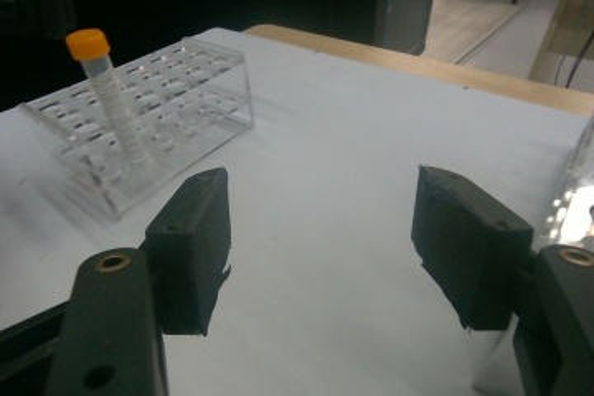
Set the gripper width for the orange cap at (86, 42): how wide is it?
2.1cm, roughly.

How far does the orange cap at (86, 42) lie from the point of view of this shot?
That's 20.7cm.

